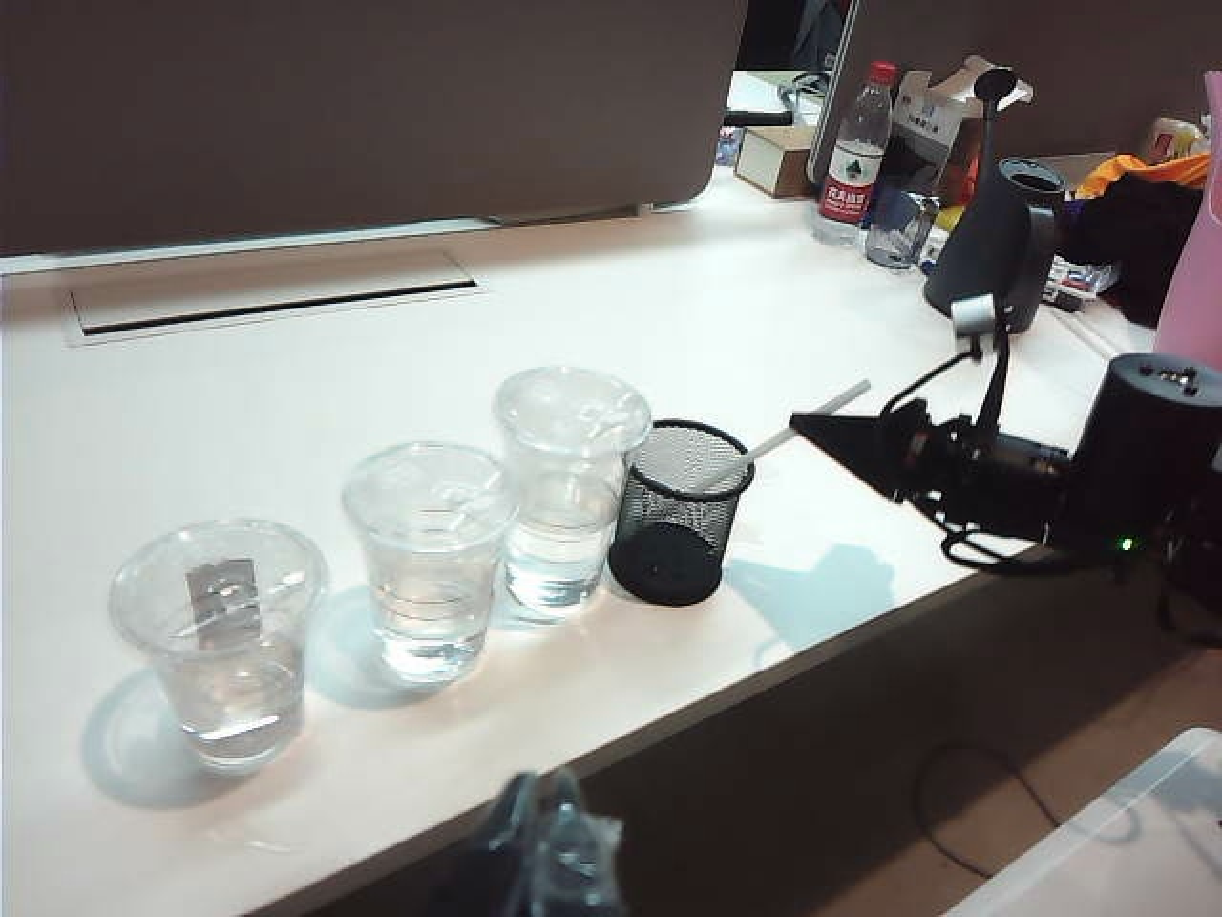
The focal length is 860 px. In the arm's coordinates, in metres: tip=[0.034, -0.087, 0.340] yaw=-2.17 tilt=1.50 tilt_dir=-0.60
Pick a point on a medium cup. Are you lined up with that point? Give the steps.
Medium cup: pixel (214, 600)
Spot straight below the gripper: below the picture
Gap right in the picture ≈ -0.170 m
Gap up in the picture ≈ 0.257 m
Picture right, in the arm's axes = (cos(yaw), sin(yaw)) = (cos(-2.17), sin(-2.17)) = (-0.564, -0.826)
Picture up, in the arm's axes = (-sin(yaw), cos(yaw)) = (0.826, -0.564)
Move = gap right · picture right + gap up · picture up = -0.170 · (-0.564, -0.826) + 0.257 · (0.826, -0.564) = (0.308, -0.005) m
Goal = tip + move = (0.034, -0.087) + (0.308, -0.005) = (0.342, -0.092) m
Distance to move = √(0.308² + (-0.005)²) = 0.308 m
Lined up (within 0.02 m)? 0.308 ≥ 0.02, so no
